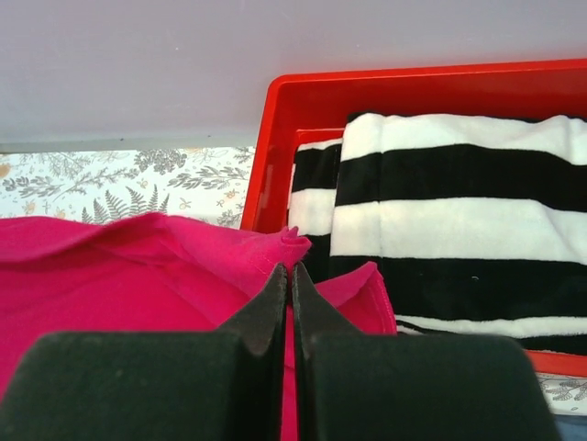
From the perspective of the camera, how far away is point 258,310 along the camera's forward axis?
95 mm

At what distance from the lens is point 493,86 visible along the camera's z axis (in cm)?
37.3

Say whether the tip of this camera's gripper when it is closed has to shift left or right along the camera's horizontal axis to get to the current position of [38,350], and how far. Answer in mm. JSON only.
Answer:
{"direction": "left", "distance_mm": 23}

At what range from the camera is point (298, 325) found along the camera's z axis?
0.086 m

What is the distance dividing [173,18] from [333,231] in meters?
0.271

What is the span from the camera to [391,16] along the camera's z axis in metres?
0.339

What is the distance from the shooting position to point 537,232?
1.031 feet

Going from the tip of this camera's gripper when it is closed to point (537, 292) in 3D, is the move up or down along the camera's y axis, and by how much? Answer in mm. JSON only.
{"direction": "down", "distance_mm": 37}

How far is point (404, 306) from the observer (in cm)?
31.6

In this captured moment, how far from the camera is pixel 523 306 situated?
291 millimetres

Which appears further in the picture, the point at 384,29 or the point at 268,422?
the point at 384,29

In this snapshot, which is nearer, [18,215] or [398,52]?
[398,52]

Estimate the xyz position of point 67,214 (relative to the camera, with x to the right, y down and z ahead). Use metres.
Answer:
(-0.307, -0.014, 0.485)

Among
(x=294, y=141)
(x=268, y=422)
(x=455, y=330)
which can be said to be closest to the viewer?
(x=268, y=422)

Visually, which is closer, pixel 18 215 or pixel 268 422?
pixel 268 422

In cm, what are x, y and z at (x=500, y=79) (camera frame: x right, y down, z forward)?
(21.2, -14.9, 36.6)

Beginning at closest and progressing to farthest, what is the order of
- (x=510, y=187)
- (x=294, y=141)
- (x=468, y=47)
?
(x=510, y=187) → (x=468, y=47) → (x=294, y=141)

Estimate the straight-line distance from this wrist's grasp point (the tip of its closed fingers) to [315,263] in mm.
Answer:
211

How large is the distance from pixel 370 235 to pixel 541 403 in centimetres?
31.8

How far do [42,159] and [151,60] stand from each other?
268mm

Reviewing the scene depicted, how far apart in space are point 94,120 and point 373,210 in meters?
0.434

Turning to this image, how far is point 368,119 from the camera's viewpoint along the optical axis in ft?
1.299

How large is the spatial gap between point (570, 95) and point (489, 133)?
3.76 inches

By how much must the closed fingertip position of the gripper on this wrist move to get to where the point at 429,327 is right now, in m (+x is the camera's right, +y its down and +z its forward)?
(0.116, 0.068, 0.154)

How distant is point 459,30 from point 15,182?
61.9 centimetres

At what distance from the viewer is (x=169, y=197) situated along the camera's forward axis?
46.7cm

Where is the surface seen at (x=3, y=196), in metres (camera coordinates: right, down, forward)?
(-0.428, -0.042, 0.524)
